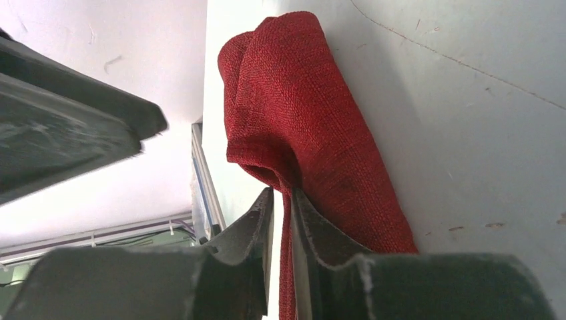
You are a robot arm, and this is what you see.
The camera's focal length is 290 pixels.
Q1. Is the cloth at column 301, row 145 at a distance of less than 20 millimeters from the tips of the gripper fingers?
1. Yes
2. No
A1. 2

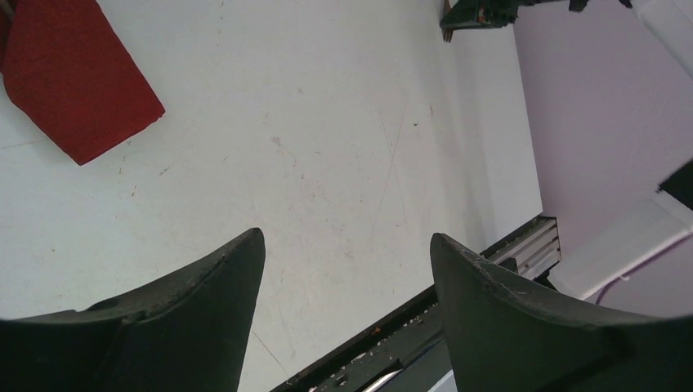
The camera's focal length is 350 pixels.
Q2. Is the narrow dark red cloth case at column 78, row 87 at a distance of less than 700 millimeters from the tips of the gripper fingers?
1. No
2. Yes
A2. 2

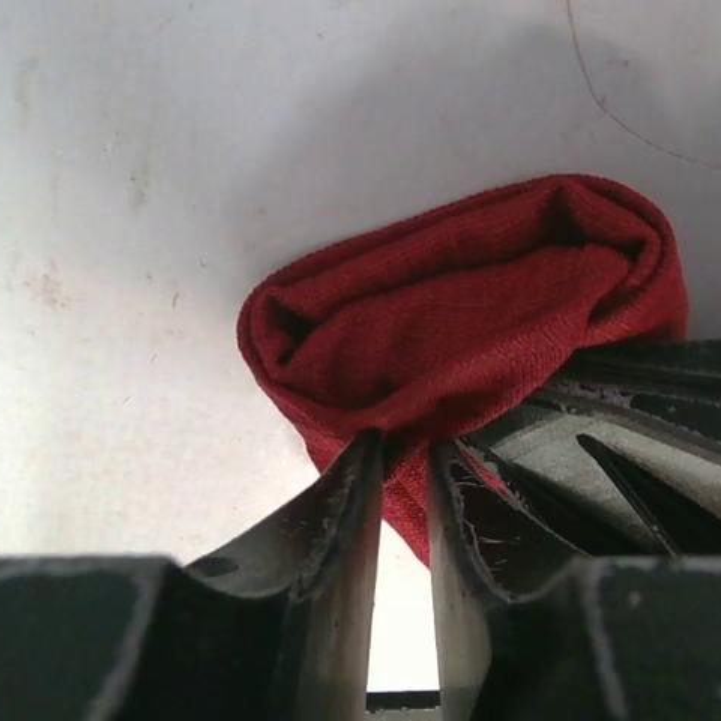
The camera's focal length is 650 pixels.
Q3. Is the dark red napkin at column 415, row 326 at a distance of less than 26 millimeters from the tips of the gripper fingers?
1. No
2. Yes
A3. 1

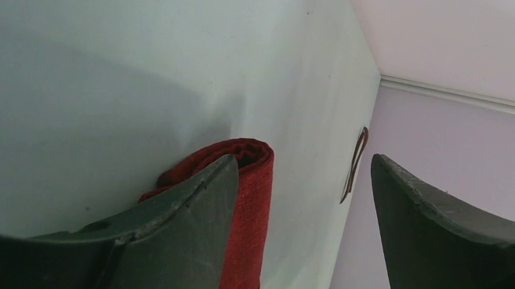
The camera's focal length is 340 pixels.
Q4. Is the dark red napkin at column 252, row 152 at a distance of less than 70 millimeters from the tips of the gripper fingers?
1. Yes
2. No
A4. 1

